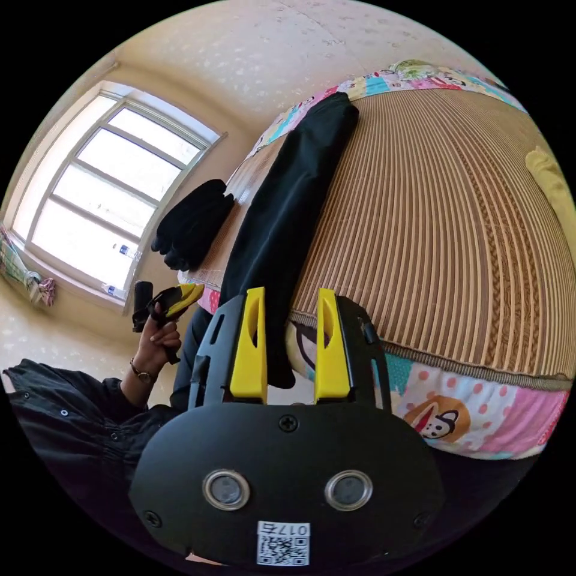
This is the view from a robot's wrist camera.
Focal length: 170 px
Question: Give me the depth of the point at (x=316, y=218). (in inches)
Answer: 8 inches

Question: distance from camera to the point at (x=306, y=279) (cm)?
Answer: 19 centimetres

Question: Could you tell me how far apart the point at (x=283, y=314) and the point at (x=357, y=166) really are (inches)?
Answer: 10 inches

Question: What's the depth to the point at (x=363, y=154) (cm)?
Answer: 20 centimetres

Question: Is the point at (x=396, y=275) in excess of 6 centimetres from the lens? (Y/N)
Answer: Y

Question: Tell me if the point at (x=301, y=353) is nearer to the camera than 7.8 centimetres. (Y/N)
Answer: N

